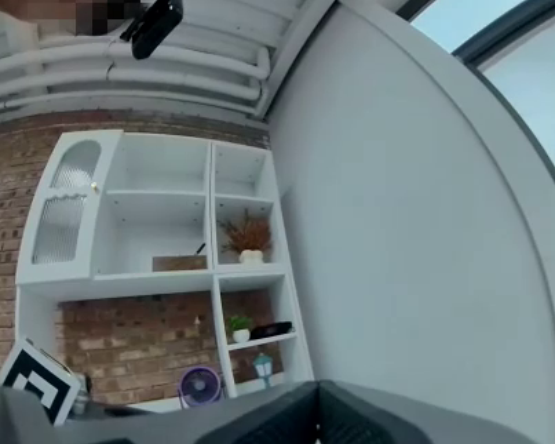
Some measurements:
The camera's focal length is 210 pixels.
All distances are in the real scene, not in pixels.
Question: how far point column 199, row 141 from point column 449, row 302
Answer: About 115.7 cm.

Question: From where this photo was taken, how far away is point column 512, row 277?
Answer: About 26.1 cm.

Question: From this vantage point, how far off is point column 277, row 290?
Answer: About 86.2 cm.

